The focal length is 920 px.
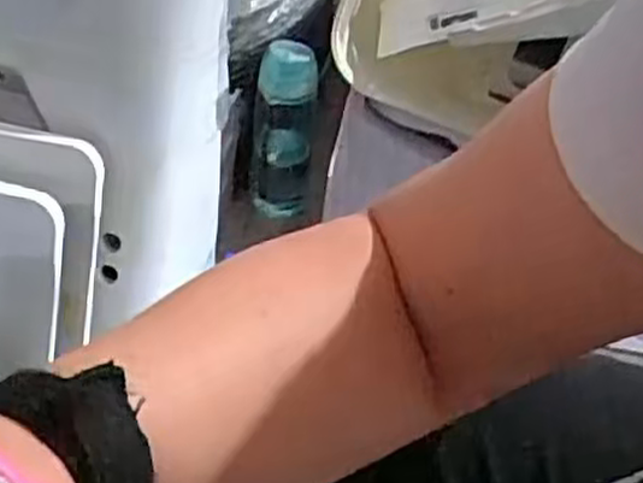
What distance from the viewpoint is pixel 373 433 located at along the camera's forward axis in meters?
0.343

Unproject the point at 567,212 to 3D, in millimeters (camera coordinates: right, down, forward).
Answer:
(91, -11, 349)

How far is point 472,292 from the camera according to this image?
36.4 centimetres

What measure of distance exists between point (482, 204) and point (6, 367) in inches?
25.44

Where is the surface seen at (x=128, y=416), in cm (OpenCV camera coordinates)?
(-5.0, 4.5, 23.5)

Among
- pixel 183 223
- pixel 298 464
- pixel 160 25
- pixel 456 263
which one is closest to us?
pixel 298 464

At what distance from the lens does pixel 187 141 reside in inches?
35.54

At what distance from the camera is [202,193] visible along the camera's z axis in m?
0.958

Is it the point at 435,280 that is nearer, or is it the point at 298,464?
the point at 298,464

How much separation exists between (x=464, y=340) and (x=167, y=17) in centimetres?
59.2

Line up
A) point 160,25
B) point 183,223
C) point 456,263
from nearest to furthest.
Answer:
point 456,263 < point 160,25 < point 183,223

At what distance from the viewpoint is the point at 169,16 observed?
862 mm

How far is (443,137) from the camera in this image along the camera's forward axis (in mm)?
1094

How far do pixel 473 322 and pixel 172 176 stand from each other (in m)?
0.598

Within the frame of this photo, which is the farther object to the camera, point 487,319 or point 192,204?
point 192,204

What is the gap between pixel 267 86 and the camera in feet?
3.416

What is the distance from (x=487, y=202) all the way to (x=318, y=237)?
64mm

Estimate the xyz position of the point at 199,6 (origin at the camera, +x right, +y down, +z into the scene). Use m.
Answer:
(-0.117, -0.224, 0.870)

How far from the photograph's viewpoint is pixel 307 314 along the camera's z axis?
0.313 m

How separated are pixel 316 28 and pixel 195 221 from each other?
1.380 feet

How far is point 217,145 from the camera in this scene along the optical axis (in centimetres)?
94.3

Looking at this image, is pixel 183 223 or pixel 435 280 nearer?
pixel 435 280

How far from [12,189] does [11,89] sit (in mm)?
167
